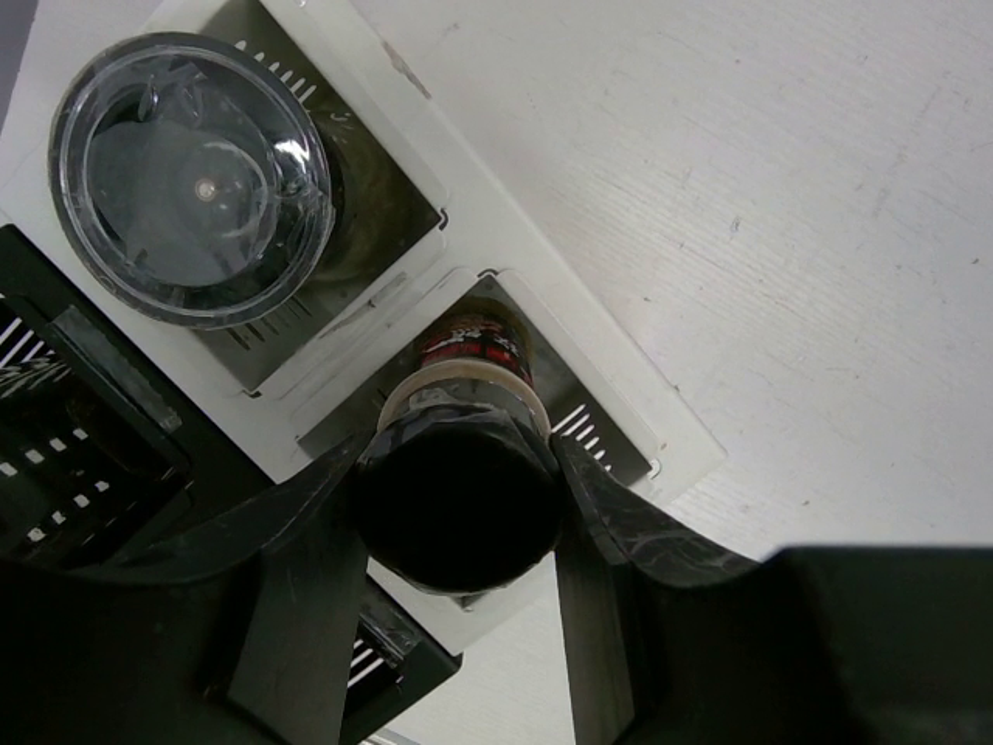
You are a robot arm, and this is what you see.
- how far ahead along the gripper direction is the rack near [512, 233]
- 0.049 m
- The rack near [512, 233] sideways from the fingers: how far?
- 0.012 m right
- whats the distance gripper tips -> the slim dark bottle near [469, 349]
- 0.025 m
